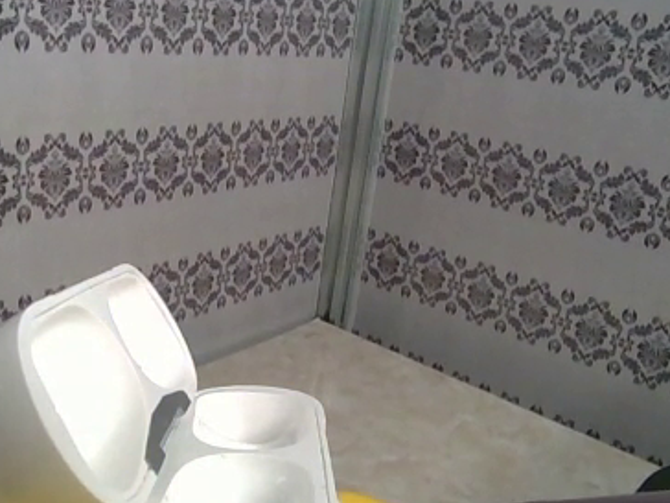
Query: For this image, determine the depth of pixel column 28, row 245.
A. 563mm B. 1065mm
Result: A.
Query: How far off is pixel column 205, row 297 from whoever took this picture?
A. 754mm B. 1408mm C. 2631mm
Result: A.
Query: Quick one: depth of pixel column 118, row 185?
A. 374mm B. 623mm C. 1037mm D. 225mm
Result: B.
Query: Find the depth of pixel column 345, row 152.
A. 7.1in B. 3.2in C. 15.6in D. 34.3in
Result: D.
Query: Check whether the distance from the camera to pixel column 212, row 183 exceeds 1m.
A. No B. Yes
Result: A.
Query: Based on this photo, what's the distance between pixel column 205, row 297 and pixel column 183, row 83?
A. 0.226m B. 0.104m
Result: A.
